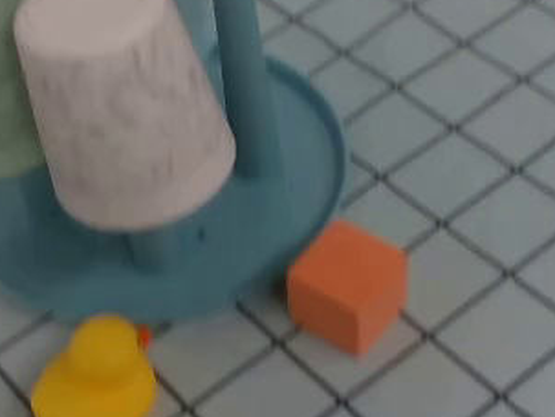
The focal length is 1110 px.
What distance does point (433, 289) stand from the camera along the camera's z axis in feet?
1.609

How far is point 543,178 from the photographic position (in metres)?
0.532

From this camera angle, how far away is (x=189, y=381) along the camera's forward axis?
0.464m

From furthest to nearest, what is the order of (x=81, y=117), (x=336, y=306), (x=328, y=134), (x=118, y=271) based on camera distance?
(x=328, y=134), (x=118, y=271), (x=336, y=306), (x=81, y=117)

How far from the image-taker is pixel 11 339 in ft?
1.594

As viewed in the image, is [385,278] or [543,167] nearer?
[385,278]

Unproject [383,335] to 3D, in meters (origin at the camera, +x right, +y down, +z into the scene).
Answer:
(0.045, 0.054, 0.474)

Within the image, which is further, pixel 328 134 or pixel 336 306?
pixel 328 134

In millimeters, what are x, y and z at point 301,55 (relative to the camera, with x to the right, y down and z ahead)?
(13, -83, 605)

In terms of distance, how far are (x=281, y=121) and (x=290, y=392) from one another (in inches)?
6.42

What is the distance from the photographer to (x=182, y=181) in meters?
0.438

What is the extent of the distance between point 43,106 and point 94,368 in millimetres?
103

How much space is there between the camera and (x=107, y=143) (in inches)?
16.26

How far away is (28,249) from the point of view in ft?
1.691

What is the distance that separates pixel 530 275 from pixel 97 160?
0.199 metres

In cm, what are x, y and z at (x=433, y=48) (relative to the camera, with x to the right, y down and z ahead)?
(8.3, -8.6, 60.2)

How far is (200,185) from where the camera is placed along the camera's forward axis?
1.466 ft

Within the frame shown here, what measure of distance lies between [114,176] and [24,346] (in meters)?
0.106

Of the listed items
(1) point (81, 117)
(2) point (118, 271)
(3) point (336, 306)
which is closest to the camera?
(1) point (81, 117)

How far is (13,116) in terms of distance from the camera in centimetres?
45.1

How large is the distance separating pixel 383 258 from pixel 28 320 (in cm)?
16.1

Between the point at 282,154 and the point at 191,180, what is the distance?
0.378ft

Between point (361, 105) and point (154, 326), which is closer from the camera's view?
point (154, 326)
